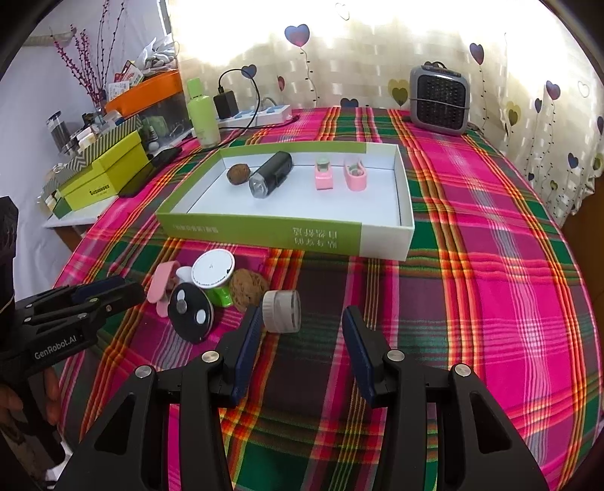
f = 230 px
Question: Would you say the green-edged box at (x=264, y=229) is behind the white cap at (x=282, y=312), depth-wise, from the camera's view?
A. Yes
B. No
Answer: A. Yes

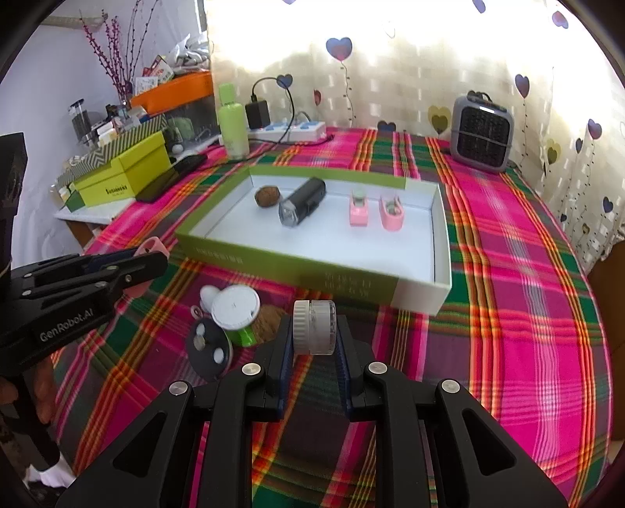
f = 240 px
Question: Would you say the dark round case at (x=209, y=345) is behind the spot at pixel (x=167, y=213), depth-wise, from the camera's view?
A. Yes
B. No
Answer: B. No

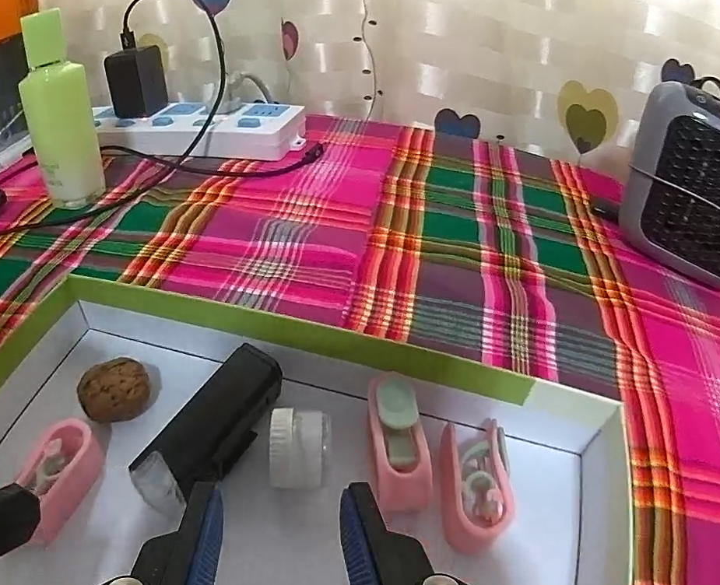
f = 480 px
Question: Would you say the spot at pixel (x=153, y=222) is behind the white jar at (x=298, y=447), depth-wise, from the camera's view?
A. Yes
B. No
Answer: A. Yes

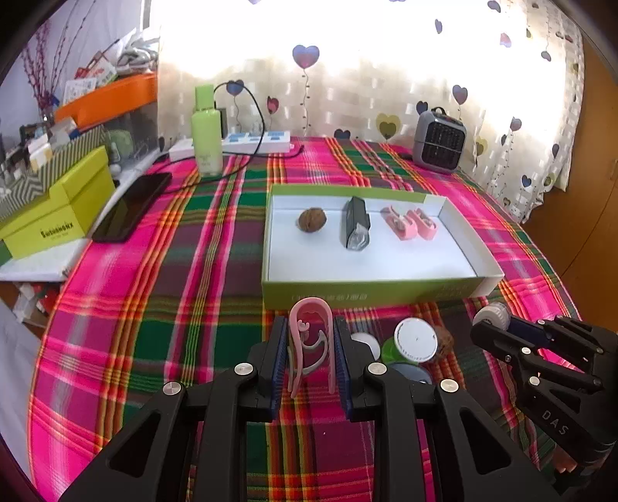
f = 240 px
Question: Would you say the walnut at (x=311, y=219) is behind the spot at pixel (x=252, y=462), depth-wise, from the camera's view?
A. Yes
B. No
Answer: A. Yes

